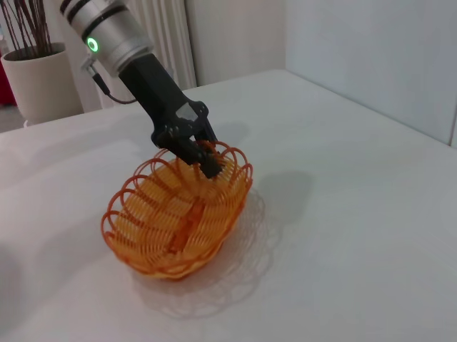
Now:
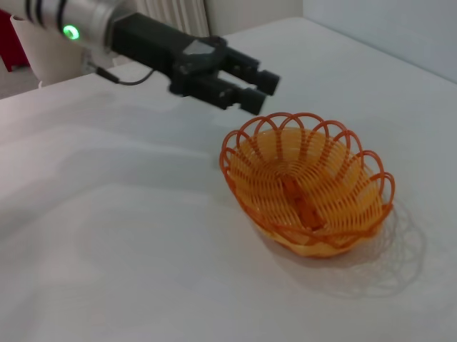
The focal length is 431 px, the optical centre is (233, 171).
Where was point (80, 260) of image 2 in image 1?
[65, 293]
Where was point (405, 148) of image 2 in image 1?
[380, 191]
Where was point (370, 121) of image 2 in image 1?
[348, 166]
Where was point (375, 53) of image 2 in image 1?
[352, 104]
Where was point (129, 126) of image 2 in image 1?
[118, 164]
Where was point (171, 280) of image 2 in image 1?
[156, 313]
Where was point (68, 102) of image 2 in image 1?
[58, 140]
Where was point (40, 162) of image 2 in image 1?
[28, 197]
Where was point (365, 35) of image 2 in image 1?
[343, 87]
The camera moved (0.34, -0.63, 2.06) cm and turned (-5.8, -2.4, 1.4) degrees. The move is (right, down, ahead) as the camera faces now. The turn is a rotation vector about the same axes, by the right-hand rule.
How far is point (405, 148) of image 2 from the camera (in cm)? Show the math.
Same point in image 1: (380, 191)
Lens distortion: small
Corrected for the turn = (380, 191) rotated by (5.8, 2.4, -1.4) degrees = (401, 143)
Disparity in y = 143 - 148 = -5 px, too small to triangulate
Estimated depth ≈ 42.6 cm
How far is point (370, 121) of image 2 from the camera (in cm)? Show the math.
Same point in image 1: (348, 166)
Lens distortion: small
Corrected for the turn = (348, 166) rotated by (5.8, 2.4, -1.4) degrees = (368, 119)
Disparity in x = 368 - 370 = -2 px, too small to triangulate
Estimated depth ≈ 47.5 cm
